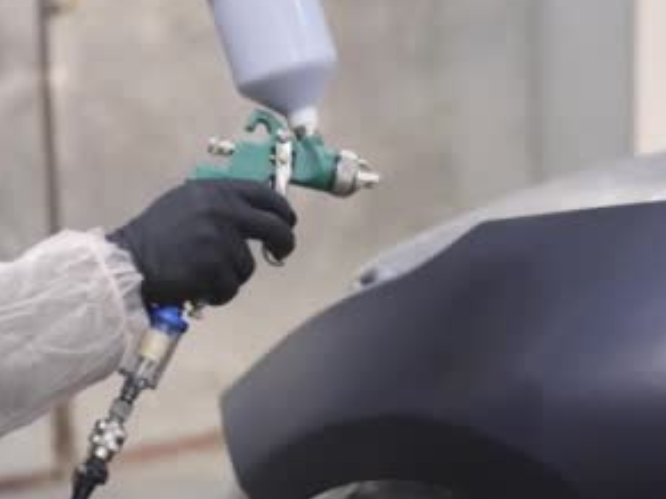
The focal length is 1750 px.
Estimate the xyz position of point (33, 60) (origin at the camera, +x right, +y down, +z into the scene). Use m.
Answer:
(-0.69, -0.44, 4.05)

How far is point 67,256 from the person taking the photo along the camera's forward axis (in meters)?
1.46

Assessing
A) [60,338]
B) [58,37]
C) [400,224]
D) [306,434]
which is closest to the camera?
[60,338]

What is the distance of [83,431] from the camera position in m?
4.21

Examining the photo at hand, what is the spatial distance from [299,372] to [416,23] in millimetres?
3025

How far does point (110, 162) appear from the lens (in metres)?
4.20

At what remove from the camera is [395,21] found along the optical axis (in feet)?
15.5

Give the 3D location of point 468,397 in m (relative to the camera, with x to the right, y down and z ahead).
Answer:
(0.12, 0.13, 1.56)

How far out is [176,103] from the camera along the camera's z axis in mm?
4301

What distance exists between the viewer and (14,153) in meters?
4.04

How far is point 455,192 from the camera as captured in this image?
4.94m

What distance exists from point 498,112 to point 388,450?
3.46 m

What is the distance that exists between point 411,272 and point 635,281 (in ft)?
1.06

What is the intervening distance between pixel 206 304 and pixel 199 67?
2855 mm

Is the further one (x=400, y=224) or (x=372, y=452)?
(x=400, y=224)

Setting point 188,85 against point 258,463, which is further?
point 188,85

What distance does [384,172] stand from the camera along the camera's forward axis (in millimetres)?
4780

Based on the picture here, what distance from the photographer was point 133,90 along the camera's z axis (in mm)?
4223

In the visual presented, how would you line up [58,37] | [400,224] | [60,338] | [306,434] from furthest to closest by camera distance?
[400,224]
[58,37]
[306,434]
[60,338]

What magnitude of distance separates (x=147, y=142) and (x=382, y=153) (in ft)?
2.46

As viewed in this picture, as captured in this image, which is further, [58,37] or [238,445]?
[58,37]

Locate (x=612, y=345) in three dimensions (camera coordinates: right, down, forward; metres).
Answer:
(0.24, 0.08, 1.49)

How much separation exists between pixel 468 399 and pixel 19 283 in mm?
411
